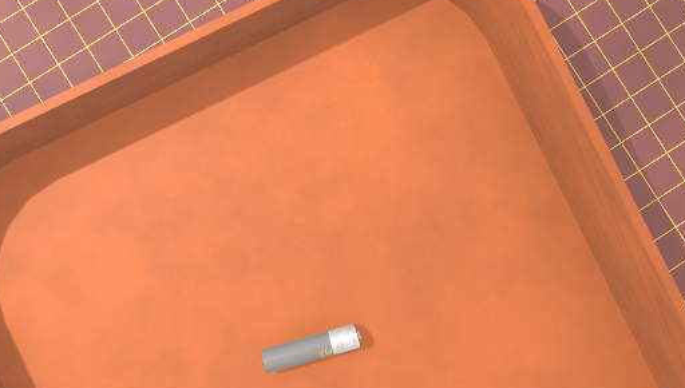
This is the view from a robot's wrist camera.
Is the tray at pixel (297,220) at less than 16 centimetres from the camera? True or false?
False.
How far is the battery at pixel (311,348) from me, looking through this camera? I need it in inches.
That's 8.8 inches.
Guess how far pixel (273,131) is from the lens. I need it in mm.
It's 229 millimetres away.
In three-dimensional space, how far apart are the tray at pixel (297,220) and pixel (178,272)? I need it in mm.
Looks like 61 millimetres.
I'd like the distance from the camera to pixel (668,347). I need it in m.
0.227 metres, roughly.
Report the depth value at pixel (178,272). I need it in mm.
I'd say 226 millimetres.
